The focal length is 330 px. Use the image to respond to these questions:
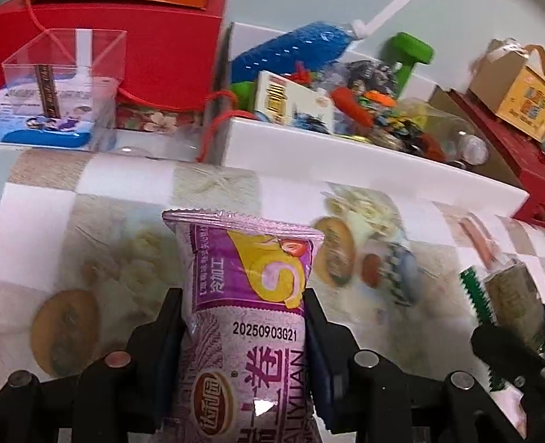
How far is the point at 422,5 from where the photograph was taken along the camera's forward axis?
44.4 cm

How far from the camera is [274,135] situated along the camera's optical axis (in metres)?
0.263

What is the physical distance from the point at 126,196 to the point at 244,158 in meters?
0.110

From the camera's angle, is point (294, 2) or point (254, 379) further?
point (294, 2)

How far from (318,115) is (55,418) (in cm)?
37.4

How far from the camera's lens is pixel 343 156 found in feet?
0.927

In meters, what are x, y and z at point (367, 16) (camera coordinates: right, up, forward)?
(0.167, 0.339, 0.464)

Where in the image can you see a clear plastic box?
(67, 68)

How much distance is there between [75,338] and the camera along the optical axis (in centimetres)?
14.3

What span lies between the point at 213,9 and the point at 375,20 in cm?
31.1

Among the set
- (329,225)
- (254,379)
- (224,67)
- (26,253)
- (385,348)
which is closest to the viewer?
(254,379)

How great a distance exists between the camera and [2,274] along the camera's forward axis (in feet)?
0.467

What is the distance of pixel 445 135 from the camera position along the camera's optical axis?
0.442m

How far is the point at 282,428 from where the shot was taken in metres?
0.074

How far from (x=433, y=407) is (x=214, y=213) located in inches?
3.66

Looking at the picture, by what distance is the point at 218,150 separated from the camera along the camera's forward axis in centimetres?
27.6

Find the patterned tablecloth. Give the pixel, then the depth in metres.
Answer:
[88,230], 0.177 metres

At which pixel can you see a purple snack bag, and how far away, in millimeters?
(248, 355), 83 millimeters

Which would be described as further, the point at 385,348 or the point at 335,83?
the point at 335,83

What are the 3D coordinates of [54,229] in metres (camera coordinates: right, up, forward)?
(-0.131, -0.006, 0.170)
